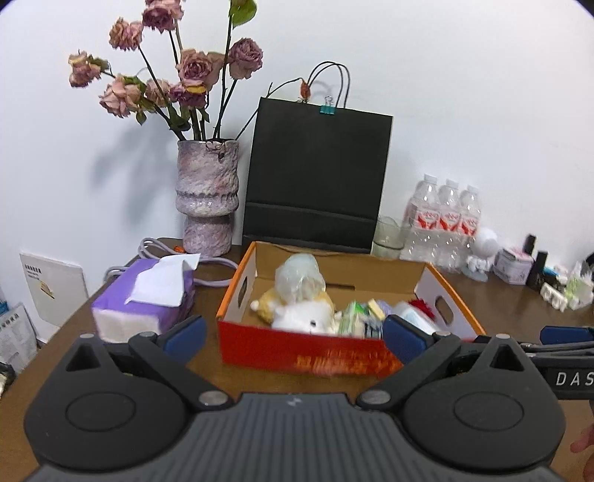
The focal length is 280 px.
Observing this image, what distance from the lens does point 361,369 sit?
0.291m

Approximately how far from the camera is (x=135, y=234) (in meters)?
0.657

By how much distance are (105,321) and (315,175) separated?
0.408 metres

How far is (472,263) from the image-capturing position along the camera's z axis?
61.3 cm

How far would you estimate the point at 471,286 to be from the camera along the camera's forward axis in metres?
0.562

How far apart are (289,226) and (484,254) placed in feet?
1.622

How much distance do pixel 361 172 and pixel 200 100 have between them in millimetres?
305

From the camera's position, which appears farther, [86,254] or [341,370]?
[86,254]

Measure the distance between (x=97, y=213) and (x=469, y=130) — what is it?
1005 millimetres

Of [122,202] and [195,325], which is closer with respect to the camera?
[195,325]

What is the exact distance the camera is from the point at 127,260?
0.688 m

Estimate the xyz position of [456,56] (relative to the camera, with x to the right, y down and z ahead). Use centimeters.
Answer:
(38.5, -46.2, 46.0)

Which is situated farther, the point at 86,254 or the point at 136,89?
the point at 86,254

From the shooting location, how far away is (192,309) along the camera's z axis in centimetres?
39.1

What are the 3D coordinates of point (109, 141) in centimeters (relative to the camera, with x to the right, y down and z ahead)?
(-48.5, -28.1, 56.6)

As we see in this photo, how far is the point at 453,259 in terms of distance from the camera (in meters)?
0.618

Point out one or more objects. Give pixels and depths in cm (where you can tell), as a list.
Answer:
- white plush toy (303, 314): 28.9 cm
- black paper bag (315, 178): 49.1 cm
- purple tissue pack (145, 300): 27.9 cm
- orange cardboard box (307, 358): 28.4 cm
- clear plastic bag (299, 277)

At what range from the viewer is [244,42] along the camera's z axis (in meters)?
0.345
